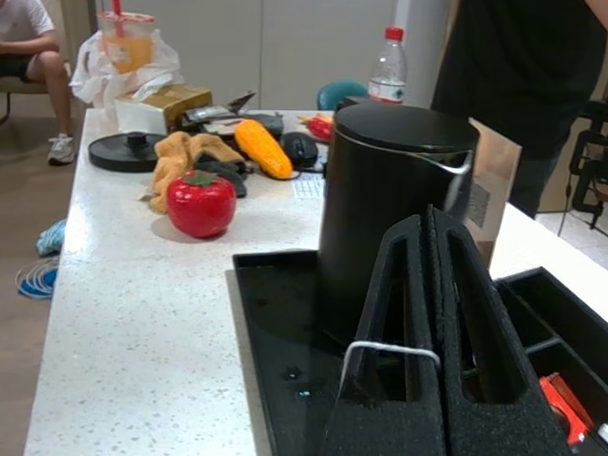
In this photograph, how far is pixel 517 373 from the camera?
0.080 m

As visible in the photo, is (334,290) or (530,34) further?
(530,34)

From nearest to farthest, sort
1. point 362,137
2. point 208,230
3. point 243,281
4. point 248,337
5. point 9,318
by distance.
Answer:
point 362,137, point 248,337, point 243,281, point 208,230, point 9,318

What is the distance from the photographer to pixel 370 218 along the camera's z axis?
16.12 inches

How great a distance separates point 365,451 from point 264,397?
33.2 centimetres

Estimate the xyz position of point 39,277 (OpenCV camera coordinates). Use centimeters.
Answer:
(-94.1, 17.9, 206.8)

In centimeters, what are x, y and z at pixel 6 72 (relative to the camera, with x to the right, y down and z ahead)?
(-152.0, -79.9, 303.3)

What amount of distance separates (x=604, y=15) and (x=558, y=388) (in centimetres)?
65.2

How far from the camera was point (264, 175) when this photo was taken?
0.845m

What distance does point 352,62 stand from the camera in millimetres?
2088

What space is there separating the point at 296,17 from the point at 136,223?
1.521 meters

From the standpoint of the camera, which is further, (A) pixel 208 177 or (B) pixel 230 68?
(B) pixel 230 68

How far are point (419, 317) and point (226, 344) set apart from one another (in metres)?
0.397

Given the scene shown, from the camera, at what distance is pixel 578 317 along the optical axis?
36.8cm

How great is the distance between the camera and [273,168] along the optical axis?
2.700 ft

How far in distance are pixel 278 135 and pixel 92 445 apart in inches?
27.73

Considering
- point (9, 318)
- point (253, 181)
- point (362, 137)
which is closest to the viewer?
point (362, 137)

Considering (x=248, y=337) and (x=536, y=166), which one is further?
(x=536, y=166)

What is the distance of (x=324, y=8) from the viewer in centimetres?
199.2

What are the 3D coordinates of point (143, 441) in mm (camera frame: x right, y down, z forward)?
(-107, 144, 372)

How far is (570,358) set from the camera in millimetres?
330

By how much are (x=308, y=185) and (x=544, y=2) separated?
0.493 metres

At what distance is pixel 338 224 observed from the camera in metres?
0.437
